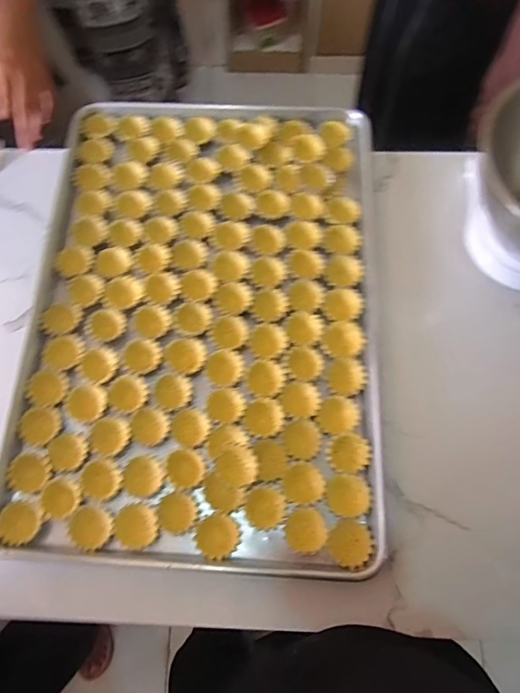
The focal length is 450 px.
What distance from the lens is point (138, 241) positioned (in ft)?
1.873

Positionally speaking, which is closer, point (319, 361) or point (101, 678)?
point (319, 361)

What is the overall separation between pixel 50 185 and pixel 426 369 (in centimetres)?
53.9

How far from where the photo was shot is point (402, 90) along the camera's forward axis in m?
0.990

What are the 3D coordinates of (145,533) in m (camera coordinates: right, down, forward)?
(-0.116, 0.190, 0.425)

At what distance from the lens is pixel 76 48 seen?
1487mm

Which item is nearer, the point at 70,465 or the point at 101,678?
the point at 70,465

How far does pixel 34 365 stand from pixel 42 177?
28.0 cm

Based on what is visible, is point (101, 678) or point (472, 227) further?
point (101, 678)

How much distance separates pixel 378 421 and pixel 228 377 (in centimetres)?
16.7

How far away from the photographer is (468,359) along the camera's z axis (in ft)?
1.769

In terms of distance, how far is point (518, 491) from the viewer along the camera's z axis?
0.467 metres

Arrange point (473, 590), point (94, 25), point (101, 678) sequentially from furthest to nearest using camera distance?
point (94, 25) > point (101, 678) > point (473, 590)

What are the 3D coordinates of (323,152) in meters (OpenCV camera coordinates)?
(0.081, -0.251, 0.627)

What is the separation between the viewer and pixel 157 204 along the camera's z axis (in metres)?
0.597

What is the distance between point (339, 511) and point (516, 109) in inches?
17.27

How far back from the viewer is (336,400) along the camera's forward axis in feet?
1.609

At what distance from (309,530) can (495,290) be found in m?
0.360

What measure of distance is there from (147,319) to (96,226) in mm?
151

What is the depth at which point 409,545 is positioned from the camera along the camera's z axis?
444 millimetres

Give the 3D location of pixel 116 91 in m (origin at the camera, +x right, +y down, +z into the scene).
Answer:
(-0.488, -0.849, 1.590)

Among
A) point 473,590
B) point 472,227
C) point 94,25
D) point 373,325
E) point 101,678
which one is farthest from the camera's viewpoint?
point 94,25

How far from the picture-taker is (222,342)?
0.515 meters
